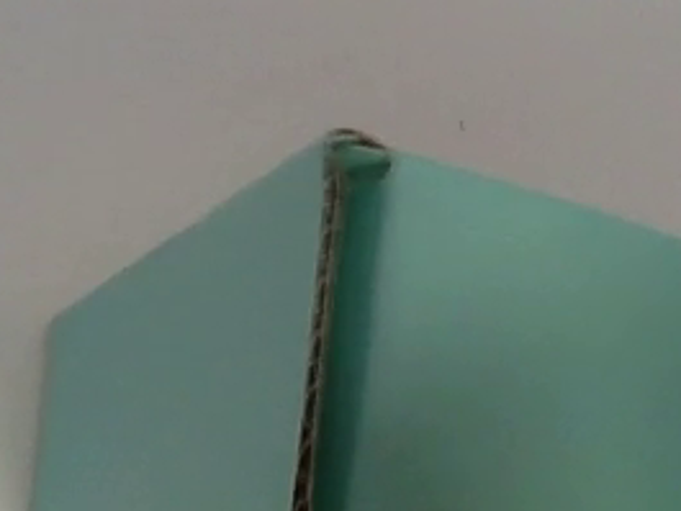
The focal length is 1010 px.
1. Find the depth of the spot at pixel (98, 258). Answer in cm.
It's roughly 18.0 cm from the lens.
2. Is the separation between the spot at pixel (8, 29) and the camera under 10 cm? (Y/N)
N
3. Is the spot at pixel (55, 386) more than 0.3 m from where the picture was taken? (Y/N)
N
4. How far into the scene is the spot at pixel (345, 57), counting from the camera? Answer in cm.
The camera is 21.8 cm from the spot at pixel (345, 57).
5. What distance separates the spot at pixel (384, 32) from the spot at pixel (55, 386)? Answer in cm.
approx 11.0 cm
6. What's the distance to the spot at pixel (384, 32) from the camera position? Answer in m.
That's 0.224 m.
